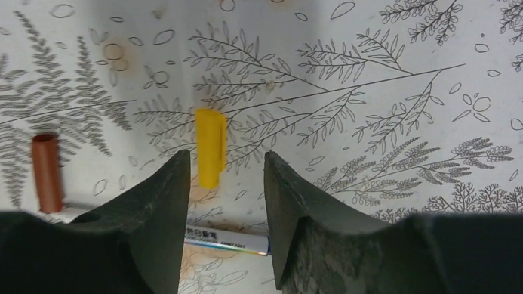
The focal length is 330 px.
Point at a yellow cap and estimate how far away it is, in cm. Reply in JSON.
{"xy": [208, 119], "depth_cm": 15.4}
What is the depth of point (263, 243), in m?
0.185
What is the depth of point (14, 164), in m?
0.172
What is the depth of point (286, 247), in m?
0.087
